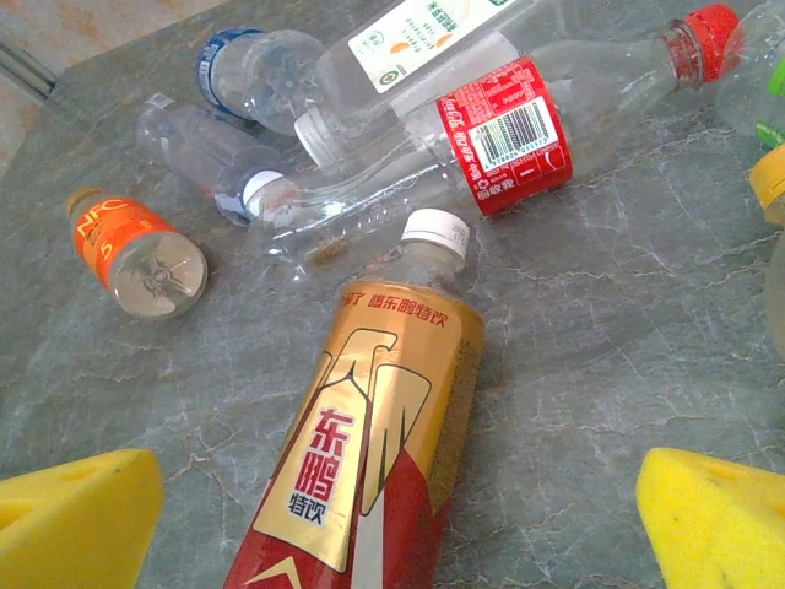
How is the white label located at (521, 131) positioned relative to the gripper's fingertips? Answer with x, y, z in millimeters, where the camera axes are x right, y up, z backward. 53, 103, -110
